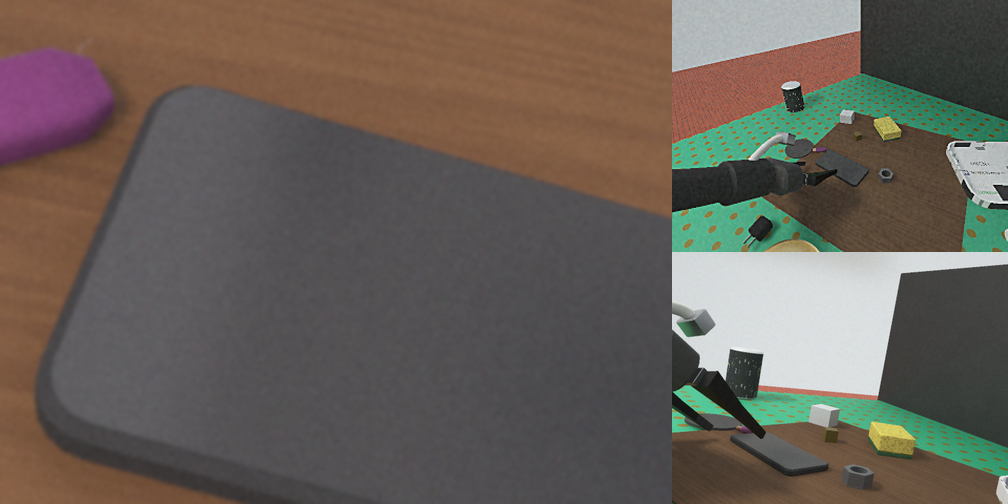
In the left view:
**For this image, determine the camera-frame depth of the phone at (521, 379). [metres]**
approx. 0.167 metres

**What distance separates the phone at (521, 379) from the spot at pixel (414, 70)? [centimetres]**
approx. 7.2 centimetres

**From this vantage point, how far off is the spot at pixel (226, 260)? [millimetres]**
approx. 168 millimetres

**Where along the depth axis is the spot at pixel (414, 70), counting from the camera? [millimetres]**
approx. 214 millimetres

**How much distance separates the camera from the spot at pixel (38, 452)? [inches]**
approx. 6.0 inches

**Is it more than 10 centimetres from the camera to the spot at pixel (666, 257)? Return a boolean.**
true

